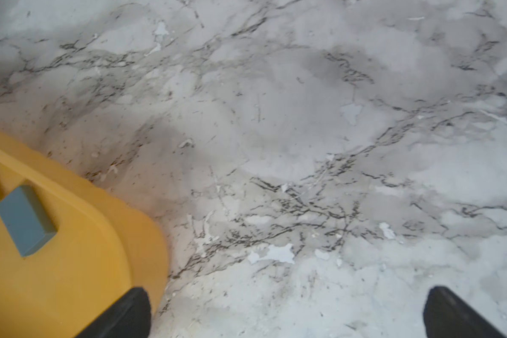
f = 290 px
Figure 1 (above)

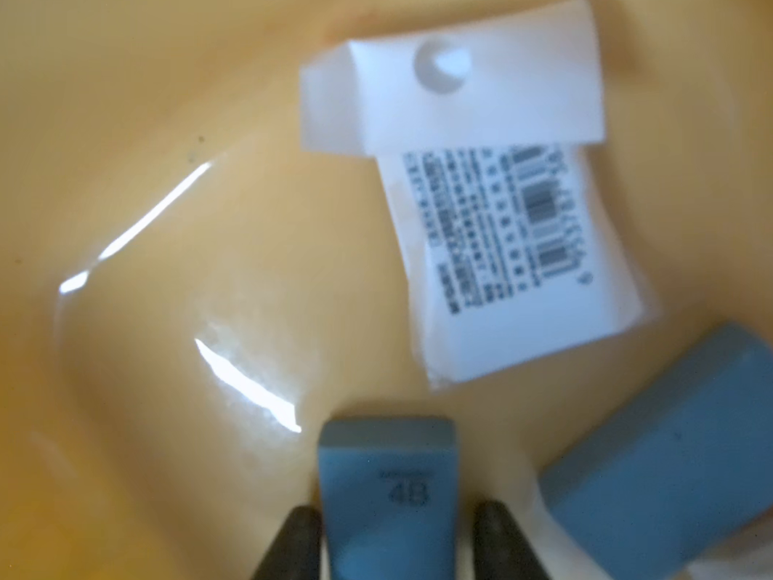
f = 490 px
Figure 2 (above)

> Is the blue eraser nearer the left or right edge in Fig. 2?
Right
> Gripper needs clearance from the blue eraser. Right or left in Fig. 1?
Right
